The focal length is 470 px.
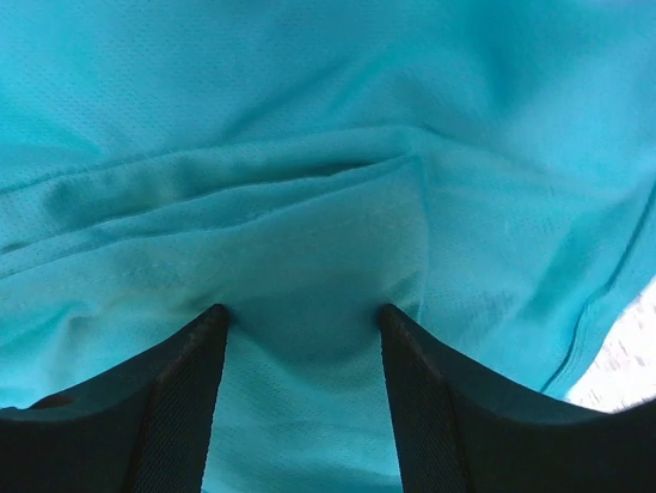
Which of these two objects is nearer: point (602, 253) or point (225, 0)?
point (225, 0)

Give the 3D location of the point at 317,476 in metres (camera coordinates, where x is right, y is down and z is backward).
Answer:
(-0.004, 0.084, -0.169)

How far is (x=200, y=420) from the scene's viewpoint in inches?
4.44

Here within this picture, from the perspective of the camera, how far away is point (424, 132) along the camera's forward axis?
12.9 cm

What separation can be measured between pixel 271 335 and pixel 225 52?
8.4 cm

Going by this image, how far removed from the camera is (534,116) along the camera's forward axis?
126mm

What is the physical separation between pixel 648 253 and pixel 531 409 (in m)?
0.104

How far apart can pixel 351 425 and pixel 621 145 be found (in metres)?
0.119

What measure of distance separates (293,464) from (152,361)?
0.306 feet

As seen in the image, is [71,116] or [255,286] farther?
[255,286]

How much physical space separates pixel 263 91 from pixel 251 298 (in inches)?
2.38

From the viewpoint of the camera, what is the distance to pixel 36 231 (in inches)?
5.15

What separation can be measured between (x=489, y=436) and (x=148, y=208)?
0.108 metres

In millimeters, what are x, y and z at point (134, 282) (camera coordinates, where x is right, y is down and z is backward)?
(-57, 11, -134)

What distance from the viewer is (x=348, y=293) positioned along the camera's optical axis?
0.144m

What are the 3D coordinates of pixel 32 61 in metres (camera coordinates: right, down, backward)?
(-0.075, -0.047, -0.115)

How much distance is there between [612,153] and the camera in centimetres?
13.1

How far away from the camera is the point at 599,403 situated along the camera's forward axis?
0.169m

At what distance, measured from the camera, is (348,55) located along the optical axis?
4.81 inches

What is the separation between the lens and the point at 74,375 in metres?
0.147
